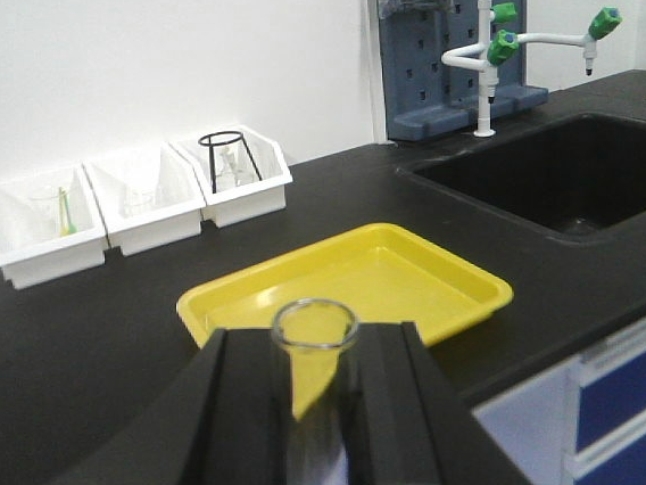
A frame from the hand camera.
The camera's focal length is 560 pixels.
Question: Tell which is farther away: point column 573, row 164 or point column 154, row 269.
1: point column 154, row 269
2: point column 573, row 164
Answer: 2

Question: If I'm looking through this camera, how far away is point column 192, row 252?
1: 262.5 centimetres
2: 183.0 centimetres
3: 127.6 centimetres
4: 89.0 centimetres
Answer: 4

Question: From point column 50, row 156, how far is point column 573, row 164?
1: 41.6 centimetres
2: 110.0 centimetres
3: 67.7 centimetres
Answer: 2

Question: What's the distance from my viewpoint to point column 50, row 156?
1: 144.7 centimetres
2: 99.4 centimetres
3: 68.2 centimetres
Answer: 2

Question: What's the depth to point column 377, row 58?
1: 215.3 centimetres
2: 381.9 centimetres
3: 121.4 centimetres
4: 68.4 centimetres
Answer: 3

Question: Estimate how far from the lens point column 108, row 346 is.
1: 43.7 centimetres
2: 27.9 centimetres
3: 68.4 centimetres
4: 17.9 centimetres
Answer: 3

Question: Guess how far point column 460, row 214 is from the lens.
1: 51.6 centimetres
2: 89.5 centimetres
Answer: 2

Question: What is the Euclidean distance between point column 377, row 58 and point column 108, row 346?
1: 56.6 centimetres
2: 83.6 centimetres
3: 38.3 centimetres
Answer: 2

